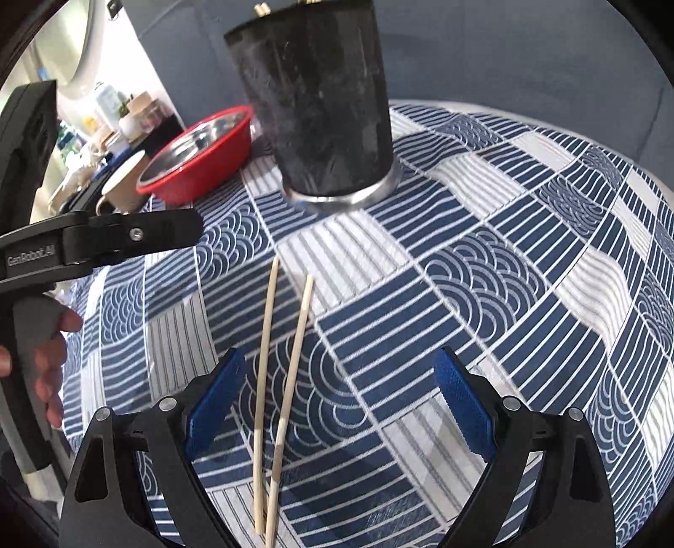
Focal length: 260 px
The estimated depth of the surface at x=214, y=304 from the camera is 18 cm.
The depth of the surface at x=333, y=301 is 16 cm.
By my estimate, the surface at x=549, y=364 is 11 cm from the camera.
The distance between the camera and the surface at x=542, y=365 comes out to 11 cm.
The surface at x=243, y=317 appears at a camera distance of 17 cm.
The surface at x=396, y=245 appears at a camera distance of 18 cm.
